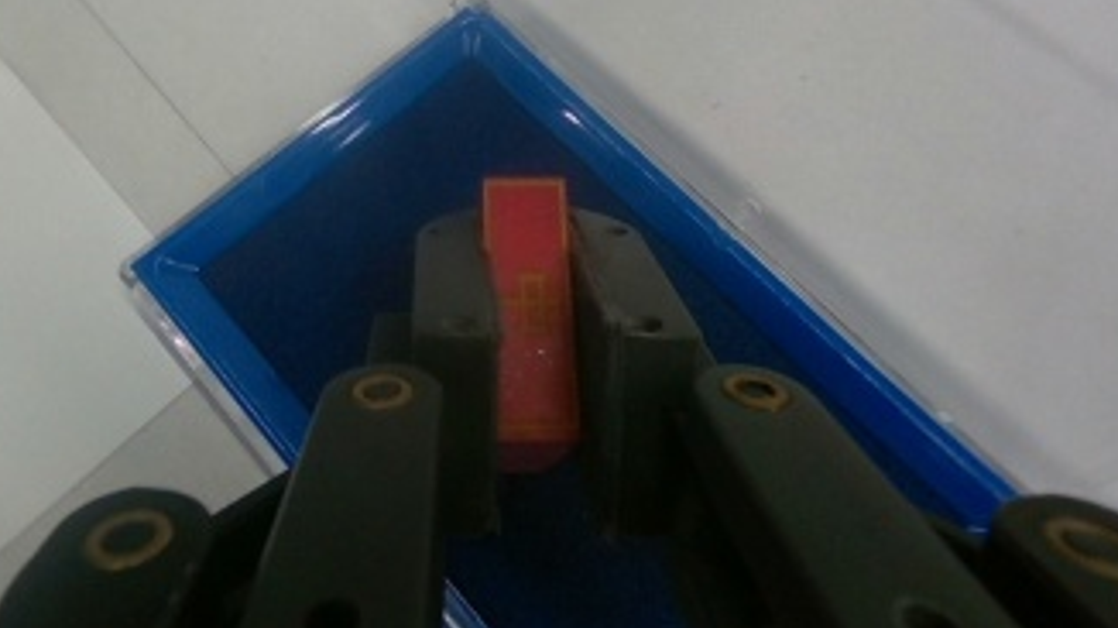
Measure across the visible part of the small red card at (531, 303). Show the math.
Real size ≈ 3.8 cm
Opposite edges: (522, 181), (544, 464)
Apparent size = √((544 − 522)² + (464 − 181)²) = 284 px
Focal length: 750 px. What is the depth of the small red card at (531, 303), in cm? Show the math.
Depth = focal length × real size / apparent size = 750 × 3.8 / 284 = 10.0 cm
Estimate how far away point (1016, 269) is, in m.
0.148
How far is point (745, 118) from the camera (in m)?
0.159
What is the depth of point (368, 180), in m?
0.137
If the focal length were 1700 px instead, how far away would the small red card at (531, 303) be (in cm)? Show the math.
Depth = focal length × real size / apparent size = 1700 × 3.8 / 284 = 22.7 cm
